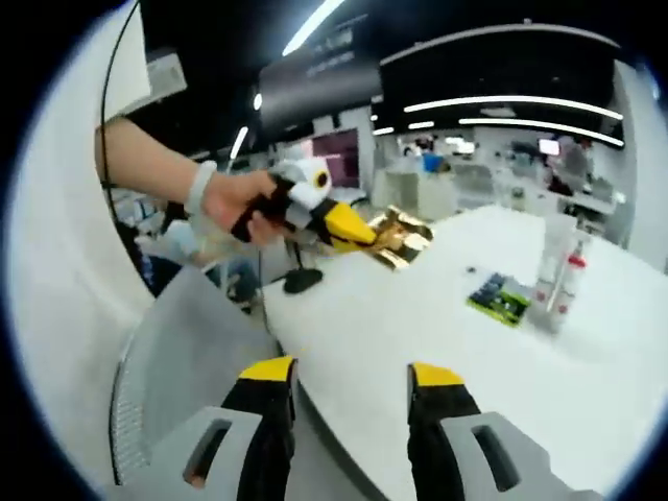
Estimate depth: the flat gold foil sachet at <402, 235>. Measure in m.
About 0.199 m
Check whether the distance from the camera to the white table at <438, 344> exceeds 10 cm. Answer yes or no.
Yes
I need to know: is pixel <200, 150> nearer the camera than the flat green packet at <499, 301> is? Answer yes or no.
No
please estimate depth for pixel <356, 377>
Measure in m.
About 0.266 m
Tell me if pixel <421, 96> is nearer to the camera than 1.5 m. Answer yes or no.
No
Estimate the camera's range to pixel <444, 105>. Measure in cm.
About 396.3 cm
